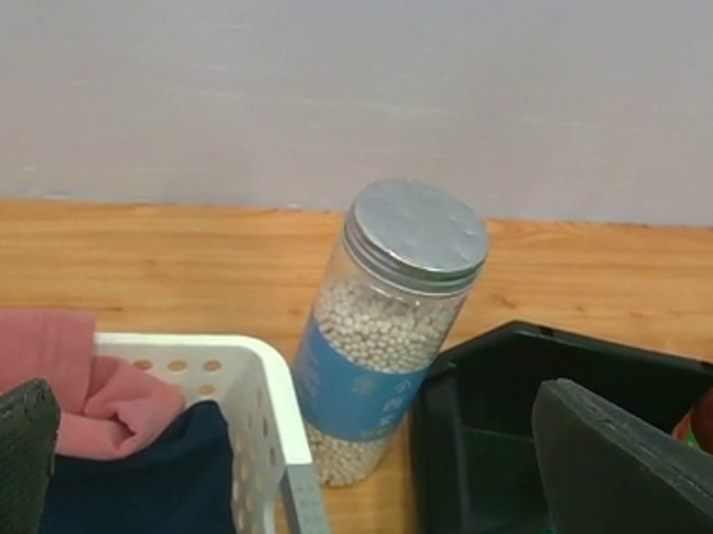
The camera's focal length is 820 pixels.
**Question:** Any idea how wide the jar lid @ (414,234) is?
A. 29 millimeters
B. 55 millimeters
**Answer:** B.

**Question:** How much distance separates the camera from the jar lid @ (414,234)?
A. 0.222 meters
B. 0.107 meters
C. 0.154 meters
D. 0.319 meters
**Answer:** D.

